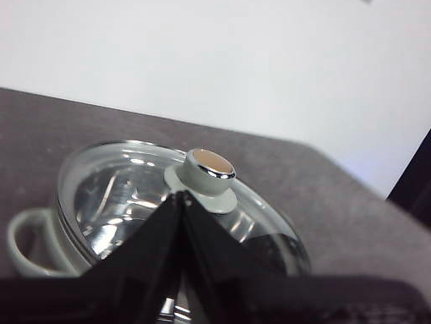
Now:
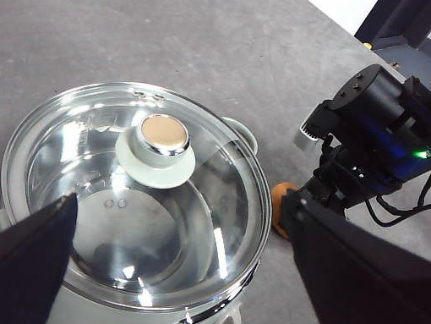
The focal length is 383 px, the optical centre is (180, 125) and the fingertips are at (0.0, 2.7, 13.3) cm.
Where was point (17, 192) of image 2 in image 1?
[68, 199]
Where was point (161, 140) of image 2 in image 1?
[208, 164]
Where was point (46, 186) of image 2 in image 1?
[89, 228]
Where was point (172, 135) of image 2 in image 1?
[219, 165]
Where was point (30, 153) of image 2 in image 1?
[81, 178]
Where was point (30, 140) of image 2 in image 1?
[83, 169]
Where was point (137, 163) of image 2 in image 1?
[183, 187]
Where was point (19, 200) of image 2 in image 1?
[68, 204]
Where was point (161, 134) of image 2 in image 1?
[208, 161]
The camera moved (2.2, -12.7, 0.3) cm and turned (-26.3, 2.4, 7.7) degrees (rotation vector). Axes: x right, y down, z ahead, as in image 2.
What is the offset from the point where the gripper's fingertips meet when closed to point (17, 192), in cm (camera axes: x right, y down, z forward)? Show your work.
Match in image 1: (68, 199)
Lens distortion: small
With the camera's turn undone = (68, 199) rotated by (26.3, -2.4, -7.7) degrees = (48, 36)
Parallax in y = 36 - 192 = -156 px
Pixels from centre = 36 - 125 = -89 px
Depth = (focal length * move down - pixels from centre * move ahead) / parallax = (383 * (-12.7) - (-89) * 0.3) / (-156) = (-4864.1 - (-26.7)) / (-156) = -4837.4 / (-156) = 31.0 cm
Right of the camera = (x - centre x) * depth / focal length = (17 - 180) * 31.0 / 383 = -13.2 cm
Down from the camera = (y - centre y) * depth / focal length = (192 - 125) * 31.0 / 383 = 5.4 cm
From the fingertips = (right, down, depth) - fingertips = (-13.2, 5.4, 31.0) - (0.0, 2.7, 13.3) = (-13.2, 2.7, 17.7) cm
Between the fingers? no
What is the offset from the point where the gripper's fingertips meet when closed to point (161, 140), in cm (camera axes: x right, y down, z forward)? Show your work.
Match in image 1: (208, 164)
Lens distortion: small
With the camera's turn undone = (208, 164) rotated by (26.3, -2.4, -7.7) degrees = (186, -21)
Parallax in y = -21 - 140 = -161 px
Pixels from centre = -21 - 125 = -146 px
Depth = (focal length * move down - pixels from centre * move ahead) / parallax = (383 * (-12.7) - (-146) * 0.3) / (-161) = (-4864.1 - (-43.8)) / (-161) = -4820.3 / (-161) = 29.9 cm
Right of the camera = (x - centre x) * depth / focal length = (161 - 180) * 29.9 / 383 = -1.5 cm
Down from the camera = (y - centre y) * depth / focal length = (140 - 125) * 29.9 / 383 = 1.2 cm
From the fingertips = (right, down, depth) - fingertips = (-1.5, 1.2, 29.9) - (0.0, 2.7, 13.3) = (-1.5, -1.5, 16.6) cm
Between the fingers? no
